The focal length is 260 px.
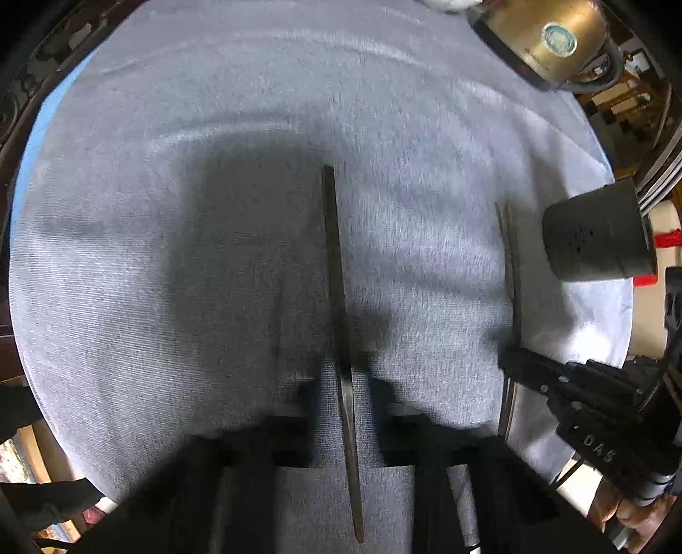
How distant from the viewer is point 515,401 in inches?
6.20

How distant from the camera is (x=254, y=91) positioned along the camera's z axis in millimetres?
125

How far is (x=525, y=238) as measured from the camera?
0.164m

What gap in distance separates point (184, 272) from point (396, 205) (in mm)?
119

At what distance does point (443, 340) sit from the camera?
14.3 centimetres

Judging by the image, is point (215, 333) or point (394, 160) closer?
point (215, 333)

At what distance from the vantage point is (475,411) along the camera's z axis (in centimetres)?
14.8

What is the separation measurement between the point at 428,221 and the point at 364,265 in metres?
0.049

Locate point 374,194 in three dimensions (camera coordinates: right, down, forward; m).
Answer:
(0.019, -0.054, 0.137)

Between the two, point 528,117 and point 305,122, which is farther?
point 528,117

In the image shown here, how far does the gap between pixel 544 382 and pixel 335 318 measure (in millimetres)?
129

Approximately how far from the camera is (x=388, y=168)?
0.140 metres

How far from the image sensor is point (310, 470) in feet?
0.406

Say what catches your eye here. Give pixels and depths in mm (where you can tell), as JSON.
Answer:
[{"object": "gold kettle", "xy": [550, 38]}, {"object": "grey cloth", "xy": [212, 170], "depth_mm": 119}]

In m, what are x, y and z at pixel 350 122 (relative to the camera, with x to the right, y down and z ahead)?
(0.006, -0.105, 0.137)

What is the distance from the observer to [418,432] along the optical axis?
0.068m

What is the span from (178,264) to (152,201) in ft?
0.139

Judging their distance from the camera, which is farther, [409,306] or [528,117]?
[528,117]
